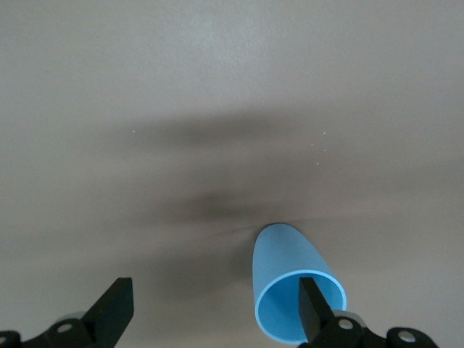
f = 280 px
Lateral offset, tool tip to the blue cup @ (286, 257) in cm? Just the number. Positive means left.
-5.6

How far away from the viewer does the blue cup @ (286, 257) sit in cm? Just the number.
24.8

